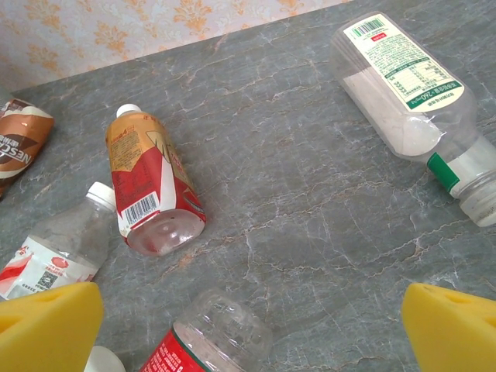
required lateral move for the white-labelled bottle seen at (407, 86): right
required lateral move for the red-labelled bottle seen at (213, 337): left
required lateral move for the tan-and-red bottle seen at (151, 182): left
the red-labelled bottle seen at (213, 337) ahead of fingertips along the gripper's axis (metres): 0.06
required vertical end effector shift to the red-labelled bottle seen at (213, 337), wrist frame (metres; positive means up): -0.10
the white-labelled bottle seen at (407, 86) distance along gripper axis (metres): 0.17
